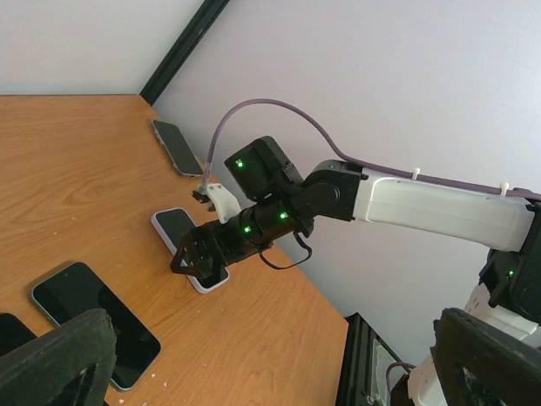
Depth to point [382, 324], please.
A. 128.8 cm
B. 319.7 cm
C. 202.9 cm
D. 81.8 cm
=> D. 81.8 cm
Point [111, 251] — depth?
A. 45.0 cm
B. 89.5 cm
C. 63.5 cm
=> A. 45.0 cm
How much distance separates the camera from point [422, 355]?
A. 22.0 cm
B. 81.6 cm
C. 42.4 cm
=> B. 81.6 cm
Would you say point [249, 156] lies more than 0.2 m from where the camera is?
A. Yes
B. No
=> A. Yes
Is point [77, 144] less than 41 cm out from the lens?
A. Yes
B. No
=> B. No
